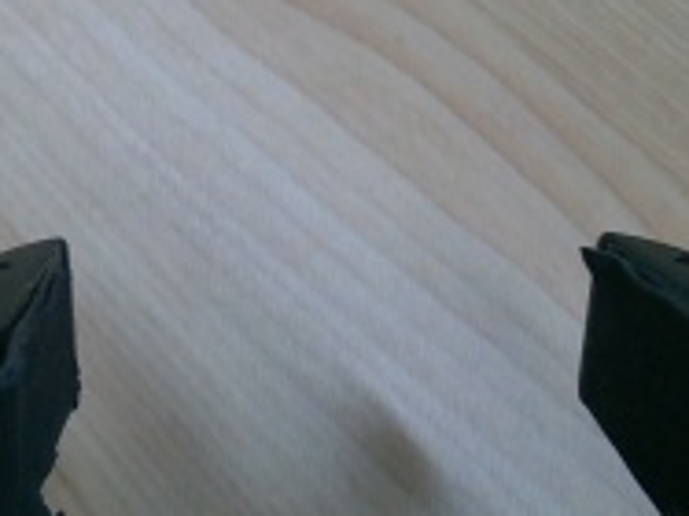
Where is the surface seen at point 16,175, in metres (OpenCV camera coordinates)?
(-0.053, -0.013, 0.125)

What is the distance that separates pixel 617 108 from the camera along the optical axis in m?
0.169

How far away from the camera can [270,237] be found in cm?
13.4

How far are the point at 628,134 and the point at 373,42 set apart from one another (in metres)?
0.055

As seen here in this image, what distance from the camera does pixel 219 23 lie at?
14.8cm

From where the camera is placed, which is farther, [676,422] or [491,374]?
[491,374]

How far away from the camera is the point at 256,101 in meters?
0.144

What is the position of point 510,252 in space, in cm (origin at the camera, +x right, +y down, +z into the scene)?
(2.9, -0.1, 14.8)

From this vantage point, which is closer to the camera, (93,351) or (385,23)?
(93,351)

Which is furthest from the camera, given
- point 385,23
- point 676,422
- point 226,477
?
point 385,23

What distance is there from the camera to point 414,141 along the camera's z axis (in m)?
0.151

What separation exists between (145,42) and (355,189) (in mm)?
47

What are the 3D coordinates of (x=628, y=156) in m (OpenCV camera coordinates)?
(0.056, -0.020, 0.165)

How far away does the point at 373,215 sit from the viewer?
142 millimetres

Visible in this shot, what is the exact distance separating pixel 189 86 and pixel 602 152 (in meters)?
0.082

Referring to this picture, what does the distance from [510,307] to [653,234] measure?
37 millimetres

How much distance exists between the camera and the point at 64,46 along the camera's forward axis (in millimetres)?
137

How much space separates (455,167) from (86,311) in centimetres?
7.2

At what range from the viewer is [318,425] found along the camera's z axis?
12.5cm

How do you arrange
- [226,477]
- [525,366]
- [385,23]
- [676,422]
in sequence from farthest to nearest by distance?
[385,23]
[525,366]
[226,477]
[676,422]

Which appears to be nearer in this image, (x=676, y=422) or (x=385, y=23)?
(x=676, y=422)

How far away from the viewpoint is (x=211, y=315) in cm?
12.6
